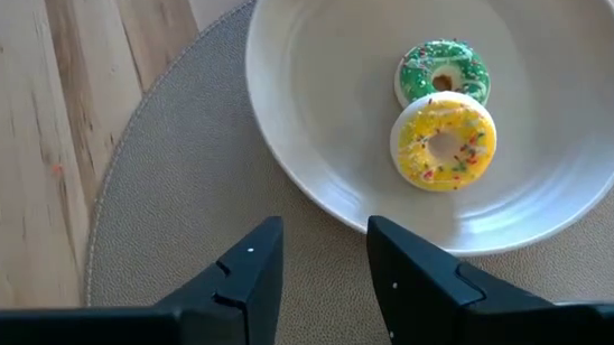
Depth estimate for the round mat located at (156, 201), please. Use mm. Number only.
194

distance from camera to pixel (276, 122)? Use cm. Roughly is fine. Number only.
18

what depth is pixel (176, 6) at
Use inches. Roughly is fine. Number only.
9

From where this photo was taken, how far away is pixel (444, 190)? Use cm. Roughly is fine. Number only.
17

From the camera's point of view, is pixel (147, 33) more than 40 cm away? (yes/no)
No

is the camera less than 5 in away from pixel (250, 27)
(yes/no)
No

